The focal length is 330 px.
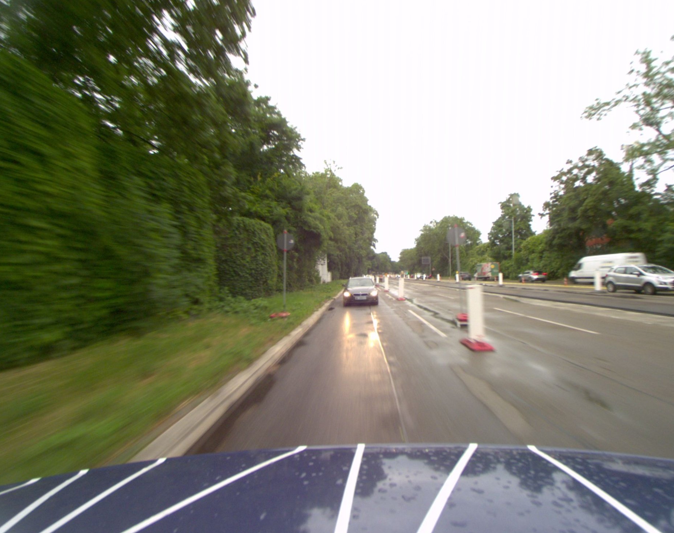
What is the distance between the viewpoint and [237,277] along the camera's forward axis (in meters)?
17.1

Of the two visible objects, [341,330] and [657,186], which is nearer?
[341,330]

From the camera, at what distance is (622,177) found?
25645mm

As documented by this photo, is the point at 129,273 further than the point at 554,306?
No

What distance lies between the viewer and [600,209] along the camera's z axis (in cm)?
2980

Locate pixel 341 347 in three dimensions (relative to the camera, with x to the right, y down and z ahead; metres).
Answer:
(0.14, 1.84, 7.50)

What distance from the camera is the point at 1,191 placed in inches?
185

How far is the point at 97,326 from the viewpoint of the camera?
19.8ft

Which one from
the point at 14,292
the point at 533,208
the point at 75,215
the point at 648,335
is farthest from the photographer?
the point at 533,208

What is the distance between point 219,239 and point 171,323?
865 centimetres

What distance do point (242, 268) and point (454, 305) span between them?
10.8 metres

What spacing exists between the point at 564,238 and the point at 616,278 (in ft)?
60.2

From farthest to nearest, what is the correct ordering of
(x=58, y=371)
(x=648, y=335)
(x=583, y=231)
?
(x=583, y=231)
(x=648, y=335)
(x=58, y=371)

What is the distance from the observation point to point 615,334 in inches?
300

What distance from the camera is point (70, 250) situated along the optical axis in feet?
18.9

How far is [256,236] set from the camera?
58.9 ft

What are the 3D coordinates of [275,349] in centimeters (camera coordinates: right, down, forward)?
(-126, 175, 703)

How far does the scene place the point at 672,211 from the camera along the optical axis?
25.6 meters

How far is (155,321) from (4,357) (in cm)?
272

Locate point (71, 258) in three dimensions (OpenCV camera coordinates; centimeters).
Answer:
(-425, -11, 573)

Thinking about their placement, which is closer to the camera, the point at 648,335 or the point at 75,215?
the point at 75,215

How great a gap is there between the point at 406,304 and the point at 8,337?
14754mm

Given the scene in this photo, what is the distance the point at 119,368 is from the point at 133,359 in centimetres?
20
